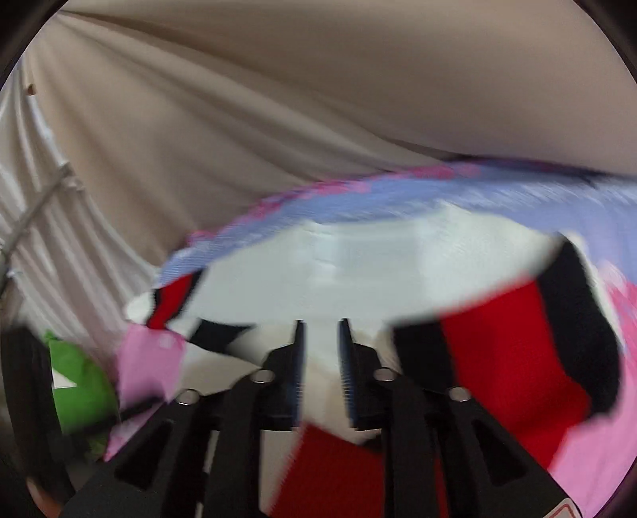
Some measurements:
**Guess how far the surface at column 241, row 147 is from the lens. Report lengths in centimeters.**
Around 39.2 cm

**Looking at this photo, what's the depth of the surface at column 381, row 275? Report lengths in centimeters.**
Around 25.6 cm

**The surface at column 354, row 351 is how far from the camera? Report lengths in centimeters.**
Around 9.7 cm

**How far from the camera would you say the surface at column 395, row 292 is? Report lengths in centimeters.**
Around 23.5 cm

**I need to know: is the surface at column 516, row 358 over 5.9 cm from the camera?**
Yep

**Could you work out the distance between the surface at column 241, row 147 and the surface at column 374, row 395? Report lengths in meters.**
Around 0.440 m

